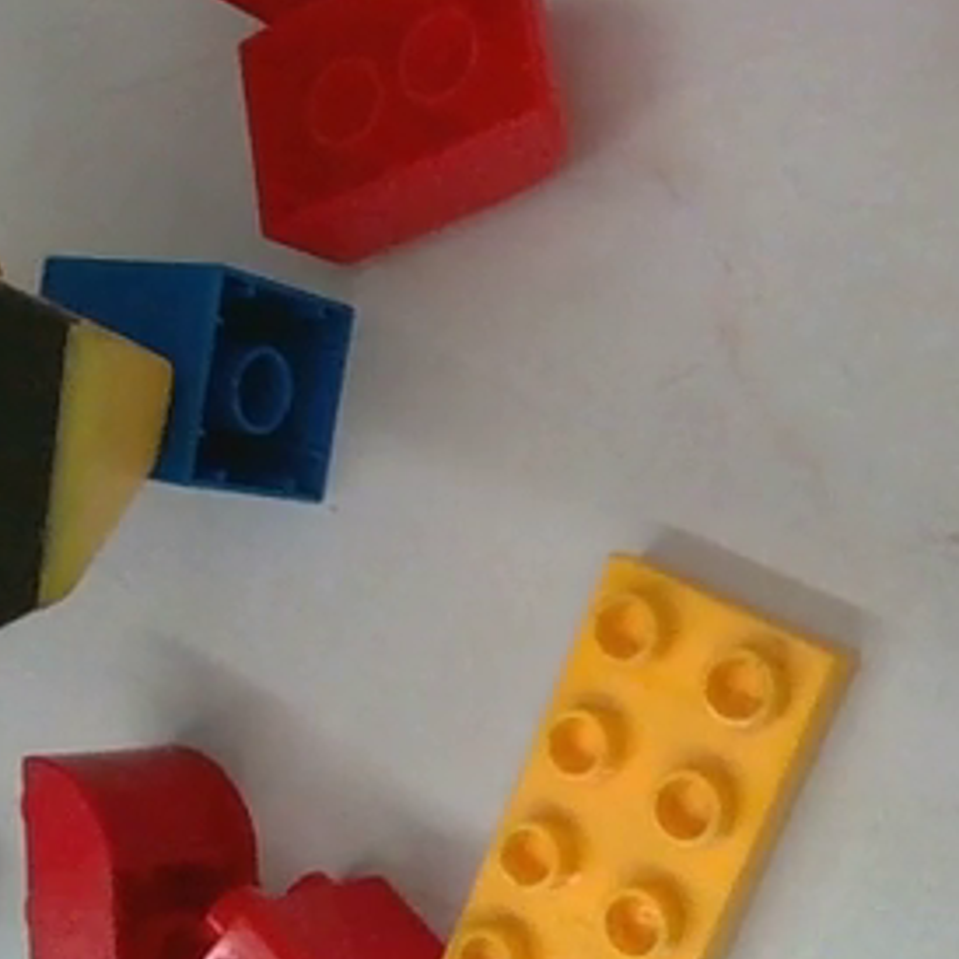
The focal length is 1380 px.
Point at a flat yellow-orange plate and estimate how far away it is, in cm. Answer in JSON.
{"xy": [656, 824], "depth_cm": 16.5}
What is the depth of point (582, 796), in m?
0.176
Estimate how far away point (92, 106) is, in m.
0.259
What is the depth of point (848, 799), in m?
0.165
